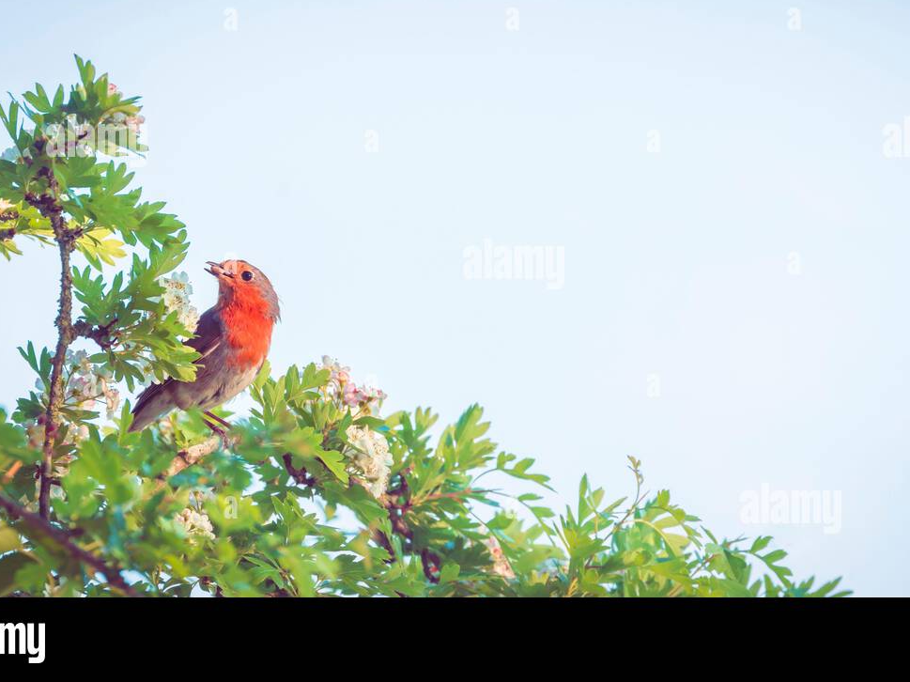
How far is the spot at <109, 127> located from the bird at <221, 348>? Round it.

~22 centimetres

Compute the depth of the bird in camera coordinates. Round it.

~66 centimetres

How far is the spot at <108, 153> from me, looking through this camera? Round it.

~47 centimetres

In this picture, how far from the camera is the spot at <109, 127>? Round it.

~46 centimetres

Give me the depth of the spot at <98, 104>. Round it.

~46 centimetres

The spot at <98, 104> is how far from the spot at <108, 153>? Round it.

~2 centimetres

How much distance separates the camera from the spot at <35, 132>? Round it.

~45 centimetres

